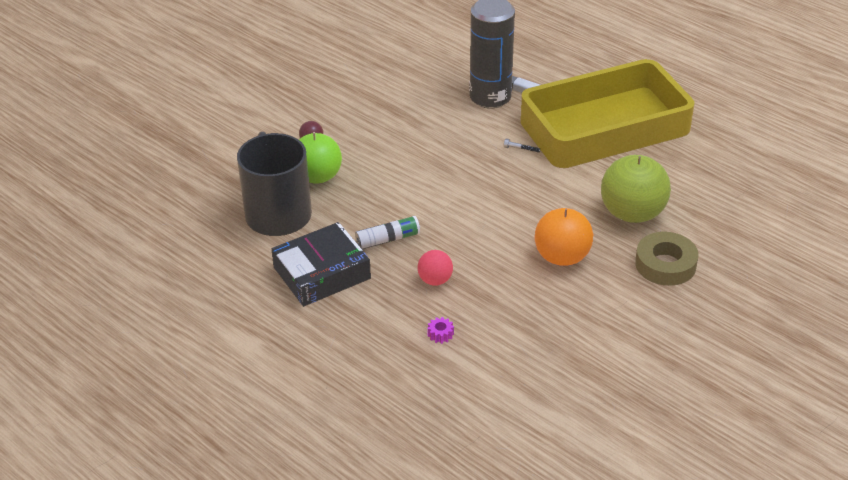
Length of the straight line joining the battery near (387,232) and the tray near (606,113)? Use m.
Close to 0.36m.
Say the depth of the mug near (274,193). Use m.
Somewhere near 1.42m.
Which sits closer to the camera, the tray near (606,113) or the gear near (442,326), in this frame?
That would be the gear.
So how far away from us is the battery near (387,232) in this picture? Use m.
The depth is 1.44m.
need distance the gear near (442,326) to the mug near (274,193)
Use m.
Approximately 0.24m.
